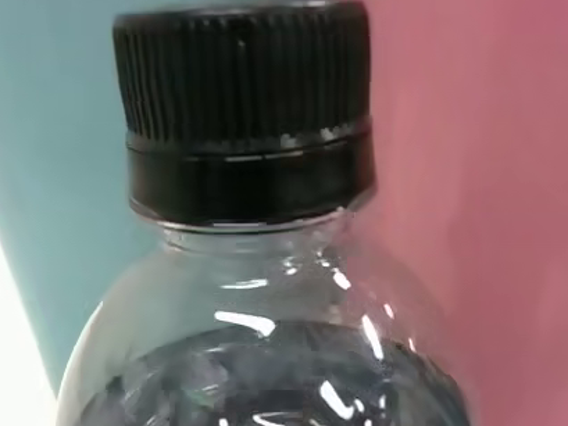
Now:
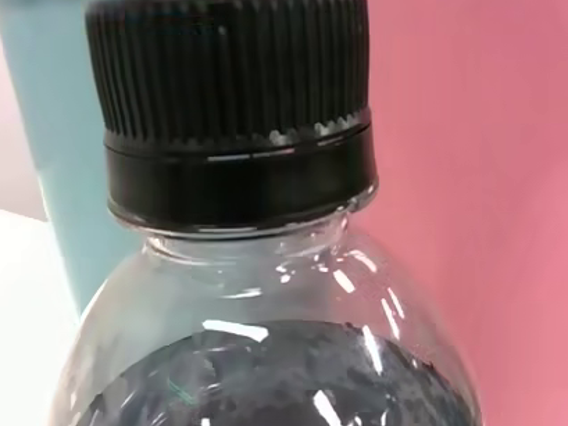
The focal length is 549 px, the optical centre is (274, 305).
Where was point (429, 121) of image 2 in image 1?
[553, 34]
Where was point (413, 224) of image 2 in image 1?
[509, 198]
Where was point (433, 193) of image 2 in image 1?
[549, 150]
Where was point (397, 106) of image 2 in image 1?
[498, 13]
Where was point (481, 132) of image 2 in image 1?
out of view
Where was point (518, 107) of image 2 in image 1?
out of view
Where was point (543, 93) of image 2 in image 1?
out of view
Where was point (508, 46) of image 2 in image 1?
out of view
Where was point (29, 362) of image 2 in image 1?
out of view
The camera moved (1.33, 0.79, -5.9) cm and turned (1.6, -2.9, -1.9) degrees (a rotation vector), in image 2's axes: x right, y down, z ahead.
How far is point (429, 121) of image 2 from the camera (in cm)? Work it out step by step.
Same point in image 1: (553, 34)
Lens distortion: small
With the camera's turn undone = (553, 34) rotated by (-1.6, 2.9, 1.9) degrees = (594, 56)
Parallax in x = 594 − 429 = 165 px
Pixels from centre = 594 − 274 = 320 px
Depth = (focal length × move right − pixels from centre × move ahead) / parallax = (549 × 1.33 − 320 × (-5.9)) / 165 = (730.17 − (-1888)) / 165 = 2618.17 / 165 = 15.9 cm
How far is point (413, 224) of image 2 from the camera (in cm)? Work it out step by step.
Same point in image 1: (509, 198)
Lens distortion: small
With the camera's turn undone = (509, 198) rotated by (-1.6, 2.9, 1.9) degrees = (545, 220)
Parallax in x = 545 − 413 = 132 px
Pixels from centre = 545 − 274 = 271 px
Depth = (focal length × move right − pixels from centre × move ahead) / parallax = (549 × 1.33 − 271 × (-5.9)) / 132 = (730.17 − (-1598.9)) / 132 = 2329.07 / 132 = 17.6 cm
